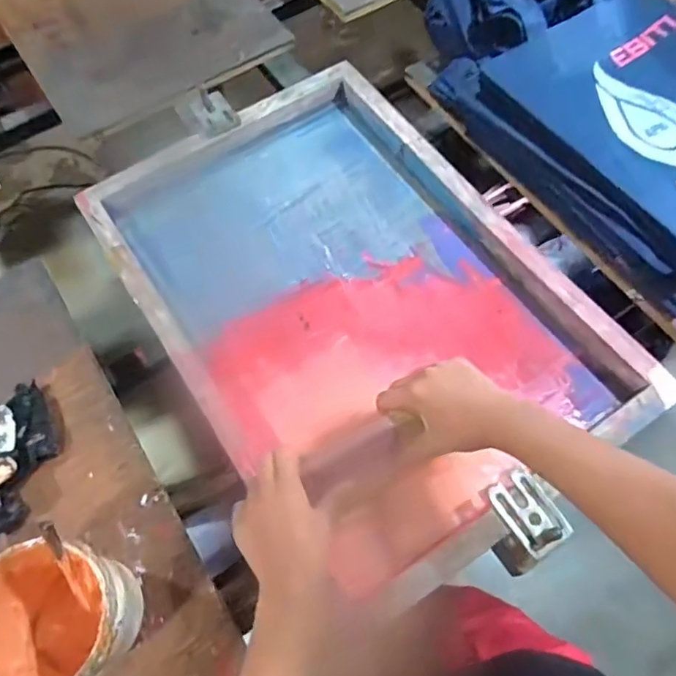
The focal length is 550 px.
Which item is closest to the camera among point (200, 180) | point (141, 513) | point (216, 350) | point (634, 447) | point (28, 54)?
point (141, 513)

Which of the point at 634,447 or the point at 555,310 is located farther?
the point at 634,447

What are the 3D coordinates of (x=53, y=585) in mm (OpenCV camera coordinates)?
(-288, 251, 540)

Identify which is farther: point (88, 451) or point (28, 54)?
point (28, 54)

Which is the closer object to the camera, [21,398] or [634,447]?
[21,398]

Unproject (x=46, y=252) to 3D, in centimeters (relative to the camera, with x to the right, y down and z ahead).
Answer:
(-82.7, -24.2, 152.8)

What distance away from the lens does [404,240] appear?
74.9 cm

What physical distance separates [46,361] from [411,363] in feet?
1.477

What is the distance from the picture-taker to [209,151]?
782mm

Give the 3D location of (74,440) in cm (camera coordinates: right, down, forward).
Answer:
(-31.0, 12.0, 63.1)

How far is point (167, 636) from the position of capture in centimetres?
54.1

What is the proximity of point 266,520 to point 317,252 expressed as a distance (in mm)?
384

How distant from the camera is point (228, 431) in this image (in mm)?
605

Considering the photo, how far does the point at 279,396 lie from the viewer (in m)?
0.646

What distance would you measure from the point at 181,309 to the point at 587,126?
607mm

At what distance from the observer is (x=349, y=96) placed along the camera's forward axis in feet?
2.759

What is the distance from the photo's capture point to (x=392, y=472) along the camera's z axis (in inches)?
21.96

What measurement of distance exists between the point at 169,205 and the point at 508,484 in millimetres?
569

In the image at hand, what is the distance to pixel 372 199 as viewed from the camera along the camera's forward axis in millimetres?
781

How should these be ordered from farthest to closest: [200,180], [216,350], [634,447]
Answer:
1. [634,447]
2. [200,180]
3. [216,350]

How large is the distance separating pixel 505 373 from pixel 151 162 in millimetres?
560

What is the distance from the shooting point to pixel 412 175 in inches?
31.55

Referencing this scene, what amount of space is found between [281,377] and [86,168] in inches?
67.71
